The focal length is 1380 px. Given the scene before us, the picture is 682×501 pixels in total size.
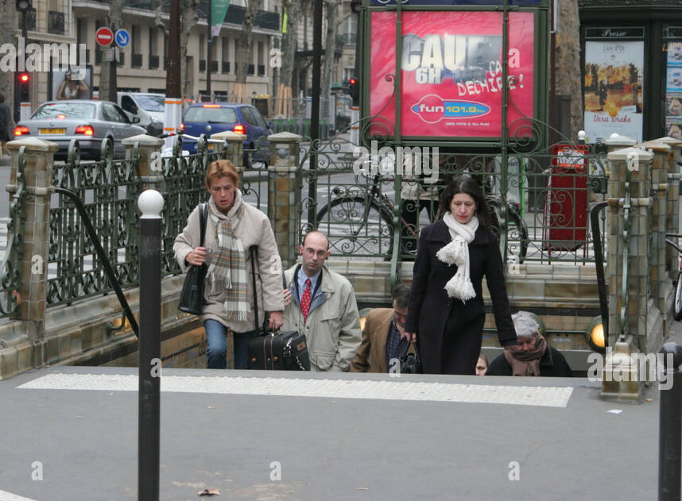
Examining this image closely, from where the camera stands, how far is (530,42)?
1135cm

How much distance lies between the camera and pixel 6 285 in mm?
8167

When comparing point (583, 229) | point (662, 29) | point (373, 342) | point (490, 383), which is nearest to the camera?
point (490, 383)

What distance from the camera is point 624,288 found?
7.78 metres

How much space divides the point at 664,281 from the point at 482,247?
10.5 ft

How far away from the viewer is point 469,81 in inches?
454

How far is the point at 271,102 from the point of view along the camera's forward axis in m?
64.2

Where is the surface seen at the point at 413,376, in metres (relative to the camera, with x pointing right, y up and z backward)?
(0.42, -0.73, -8.02)

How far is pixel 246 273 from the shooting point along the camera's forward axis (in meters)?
8.89

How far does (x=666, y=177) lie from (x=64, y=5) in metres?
54.7

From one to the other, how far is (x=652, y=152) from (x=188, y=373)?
372 centimetres

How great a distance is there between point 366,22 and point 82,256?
144 inches

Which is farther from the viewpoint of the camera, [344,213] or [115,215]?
[344,213]

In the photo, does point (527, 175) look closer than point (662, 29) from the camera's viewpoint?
Yes

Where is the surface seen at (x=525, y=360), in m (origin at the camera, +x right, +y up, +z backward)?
(1.21, -0.72, -9.07)

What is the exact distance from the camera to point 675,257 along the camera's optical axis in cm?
1194

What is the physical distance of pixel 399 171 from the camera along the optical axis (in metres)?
11.4

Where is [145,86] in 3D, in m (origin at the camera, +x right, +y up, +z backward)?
(-10.24, 8.60, -72.88)

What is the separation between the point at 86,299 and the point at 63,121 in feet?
68.7

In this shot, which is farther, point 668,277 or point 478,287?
point 668,277

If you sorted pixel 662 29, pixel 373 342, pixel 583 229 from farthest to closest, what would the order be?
pixel 662 29
pixel 583 229
pixel 373 342

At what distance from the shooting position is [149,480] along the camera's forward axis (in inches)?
193

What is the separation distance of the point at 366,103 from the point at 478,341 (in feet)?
12.9
